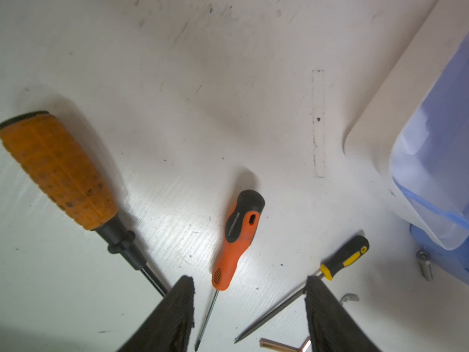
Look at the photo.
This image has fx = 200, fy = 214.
- Sorting objects by depth in ascending order, with depth measured from the camera, which comes first, the black shaft located at (150,275) or the wooden-handled screwdriver located at (38,142)?
= the wooden-handled screwdriver
- Should a gripper that must stay clear of the orange-black screwdriver located at (242,222) avoid moving left from the wooden-handled screwdriver located at (38,142), as seen by the camera?
= no
- Someone told to hand over the left one of the black shaft located at (150,275) and the wooden-handled screwdriver located at (38,142), as seen in this photo, gives the black shaft located at (150,275). Was that wrong?
= yes
- Which would a lidar pulse from the camera bounce back from later: the black shaft located at (150,275) or the wooden-handled screwdriver located at (38,142)?
= the black shaft
- Suppose the left side of the image were blacked out. Would the black shaft located at (150,275) be hidden?
= yes
- Printing this photo line by line beginning at the top, would the black shaft located at (150,275) start printing later than the orange-black screwdriver located at (242,222)?
= yes
